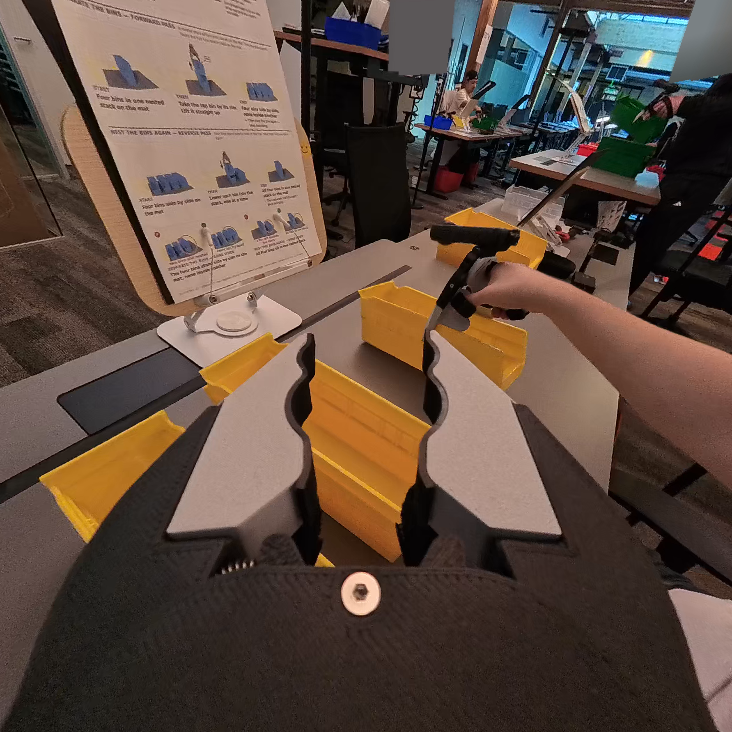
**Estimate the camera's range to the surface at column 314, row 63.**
roughly 440.0 centimeters

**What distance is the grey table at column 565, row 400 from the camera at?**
roughly 62.2 centimeters

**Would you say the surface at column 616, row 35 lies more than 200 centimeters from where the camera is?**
yes

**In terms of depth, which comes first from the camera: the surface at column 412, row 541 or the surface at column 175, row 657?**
the surface at column 175, row 657

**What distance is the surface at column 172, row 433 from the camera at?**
roughly 36.1 centimeters

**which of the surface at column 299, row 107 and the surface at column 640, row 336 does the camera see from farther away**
the surface at column 299, row 107

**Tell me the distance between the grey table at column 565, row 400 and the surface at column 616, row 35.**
roughly 726.9 centimeters

